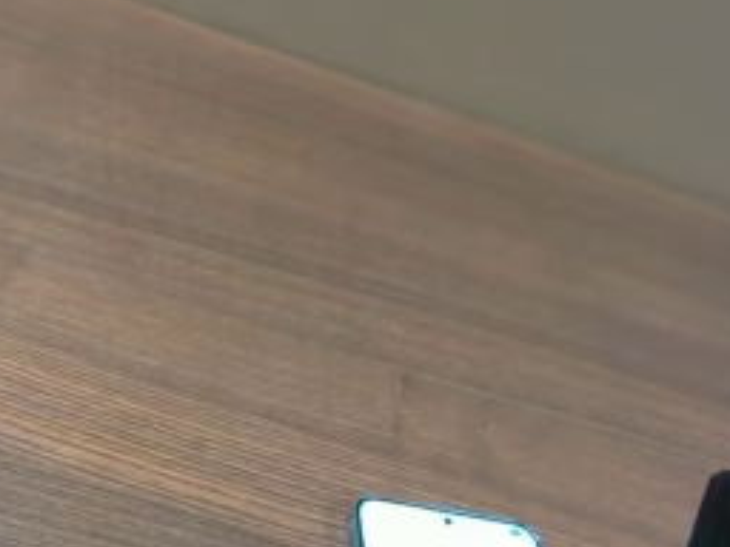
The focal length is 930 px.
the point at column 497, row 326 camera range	454 mm
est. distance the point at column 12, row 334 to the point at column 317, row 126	261 mm
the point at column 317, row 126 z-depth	542 mm
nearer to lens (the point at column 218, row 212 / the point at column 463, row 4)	the point at column 218, row 212
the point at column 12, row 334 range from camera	327 mm
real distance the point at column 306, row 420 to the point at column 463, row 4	342 mm
